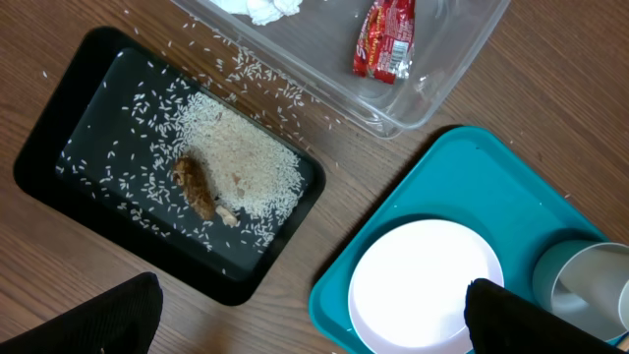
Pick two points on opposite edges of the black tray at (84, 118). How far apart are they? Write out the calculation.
True size: about 28.4 cm
Edges: (51, 98), (285, 244)
Size in the image = sqrt((285 - 51)^2 + (244 - 98)^2) = 276 px
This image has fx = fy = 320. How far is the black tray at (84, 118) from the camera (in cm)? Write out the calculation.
Distance = focal length * true size / size in the image = 320 * 28.4 / 276 = 32.9 cm
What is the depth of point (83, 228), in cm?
36.2
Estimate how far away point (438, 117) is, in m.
0.367
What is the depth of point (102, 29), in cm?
31.5
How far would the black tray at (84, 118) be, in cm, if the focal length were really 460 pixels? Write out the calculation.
Distance = focal length * true size / size in the image = 460 * 28.4 / 276 = 47.3 cm
